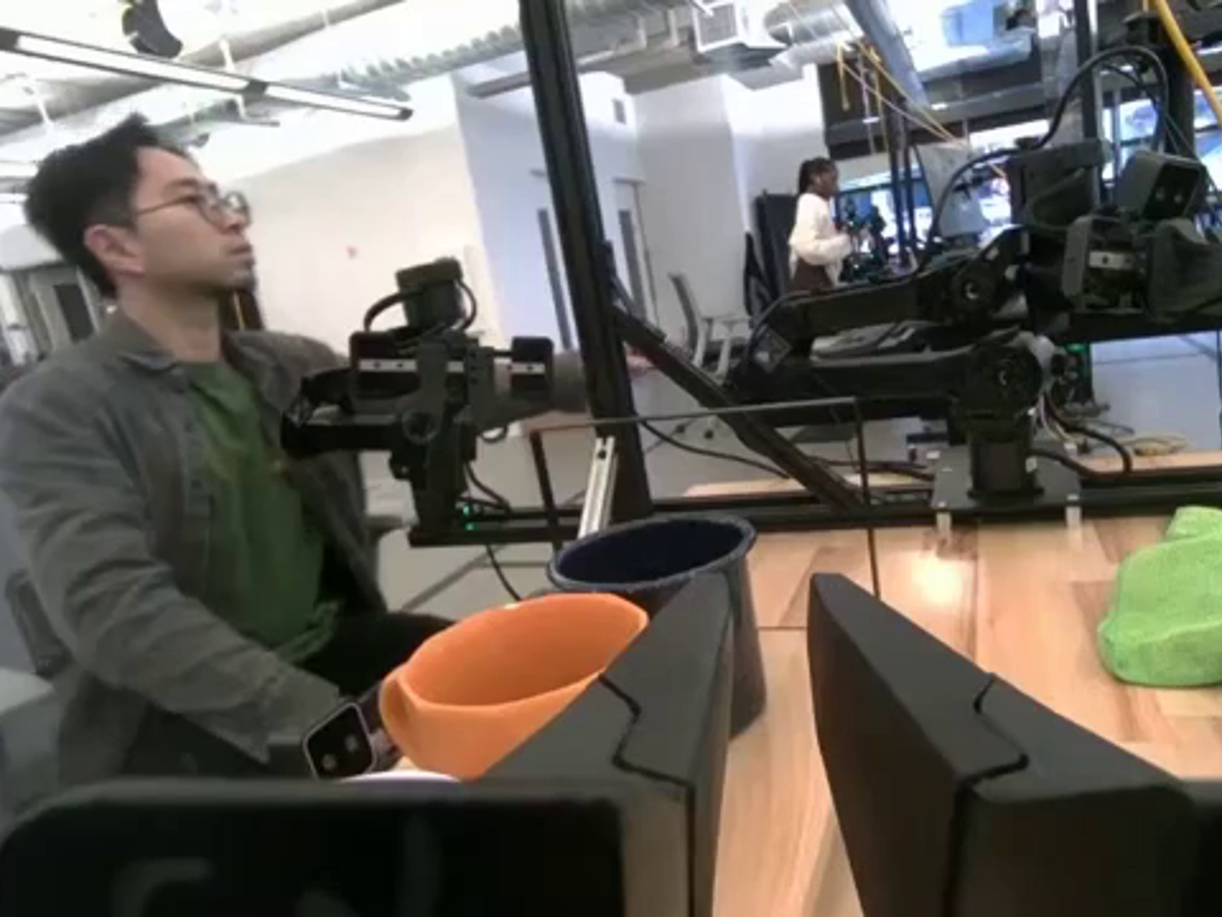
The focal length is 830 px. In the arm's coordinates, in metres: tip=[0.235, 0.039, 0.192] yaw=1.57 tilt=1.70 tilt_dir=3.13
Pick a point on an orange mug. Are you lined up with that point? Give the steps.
Orange mug: at (490, 678)
Spot straight below the gripper: below the image
Error right in the image ≈ -0.113 m
Error up in the image ≈ 0.203 m
Image right, in the arm's axes = (cos(yaw), sin(yaw)) = (cos(1.57), sin(1.57)) = (0.001, 1.000)
Image up, in the arm's axes = (-sin(yaw), cos(yaw)) = (-1.000, 0.001)
Move = error right × image right + error up × image up = -0.113 × (0.001, 1.000) + 0.203 × (-1.000, 0.001) = (-0.203, -0.113) m
Goal = tip + move = (0.235, 0.039) + (-0.203, -0.113) = (0.032, -0.074) m
Length of the move = √((-0.203)² + (-0.113)²) = 0.232 m
Lined up (within 0.02 m)? 0.232 ≥ 0.02, so no
